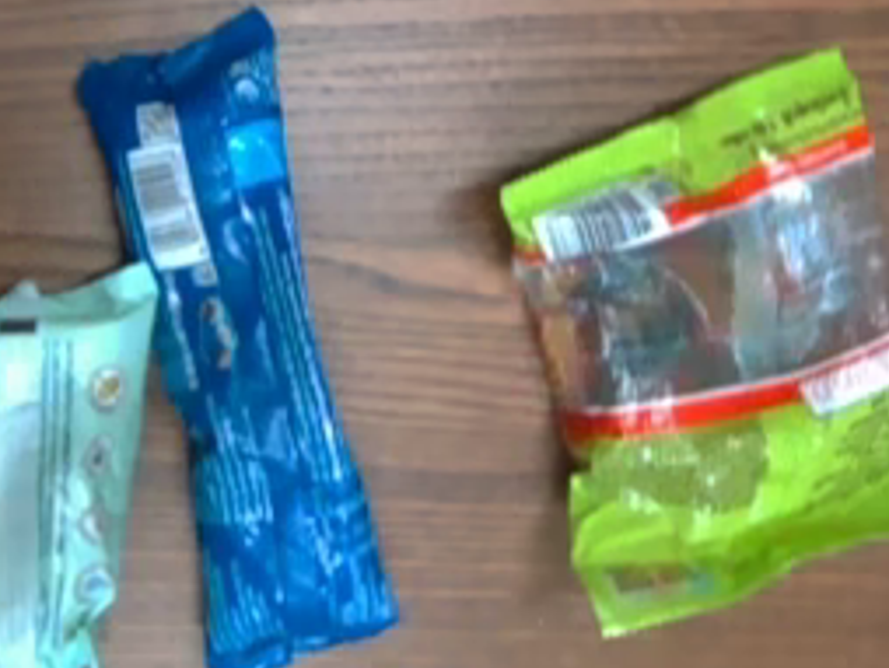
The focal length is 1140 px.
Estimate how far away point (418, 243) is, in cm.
37.5
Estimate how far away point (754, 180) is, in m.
0.370
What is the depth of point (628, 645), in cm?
39.8
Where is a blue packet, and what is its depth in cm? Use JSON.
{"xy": [183, 106], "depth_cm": 32.9}
